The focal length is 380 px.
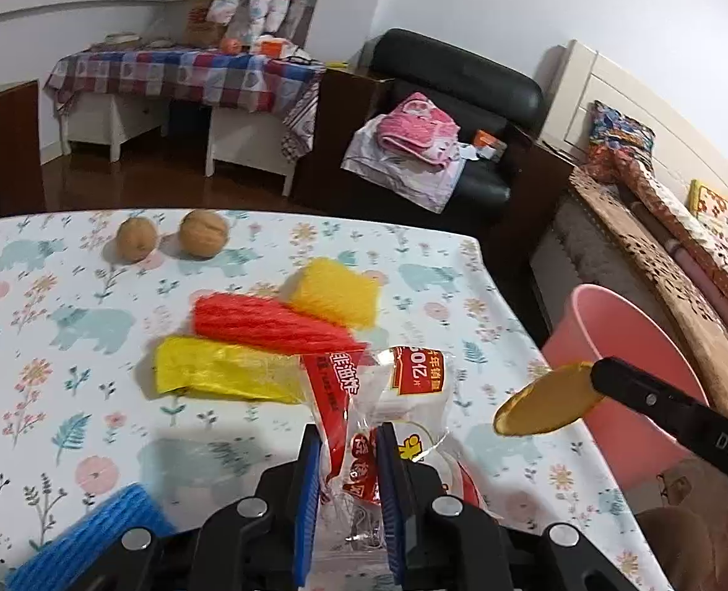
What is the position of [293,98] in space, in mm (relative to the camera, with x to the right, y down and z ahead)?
(-239, -706, 1209)

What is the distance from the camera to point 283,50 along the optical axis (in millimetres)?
1275

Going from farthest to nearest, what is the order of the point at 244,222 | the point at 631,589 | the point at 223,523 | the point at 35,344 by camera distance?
the point at 244,222, the point at 35,344, the point at 223,523, the point at 631,589

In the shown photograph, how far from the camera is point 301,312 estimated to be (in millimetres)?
230

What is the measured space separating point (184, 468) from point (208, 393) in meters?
0.05

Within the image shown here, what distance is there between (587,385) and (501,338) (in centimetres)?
13.2

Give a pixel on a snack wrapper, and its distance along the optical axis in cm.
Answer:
(385, 416), 12.7 cm

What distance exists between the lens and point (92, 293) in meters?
0.22

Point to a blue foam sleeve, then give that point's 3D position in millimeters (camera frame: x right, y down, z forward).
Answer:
[87,539], at (-116, 98, 102)

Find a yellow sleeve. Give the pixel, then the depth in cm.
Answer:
(335, 291), 25.3 cm

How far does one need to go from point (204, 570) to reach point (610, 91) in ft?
6.98

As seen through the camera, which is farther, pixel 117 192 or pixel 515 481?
pixel 117 192

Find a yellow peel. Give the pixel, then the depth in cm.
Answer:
(546,400), 18.6 cm

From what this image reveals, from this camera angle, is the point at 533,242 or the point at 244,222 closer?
the point at 244,222

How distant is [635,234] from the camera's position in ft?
2.95

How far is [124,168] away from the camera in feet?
4.61

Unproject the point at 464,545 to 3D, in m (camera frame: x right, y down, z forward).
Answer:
(0.020, 0.046, 0.059)

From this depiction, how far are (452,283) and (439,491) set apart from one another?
0.927ft

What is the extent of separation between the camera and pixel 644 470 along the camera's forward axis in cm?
24.3

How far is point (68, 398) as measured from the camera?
15.7 centimetres

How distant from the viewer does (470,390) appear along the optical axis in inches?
9.97

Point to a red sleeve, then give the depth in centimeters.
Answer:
(267,323), 19.5 centimeters
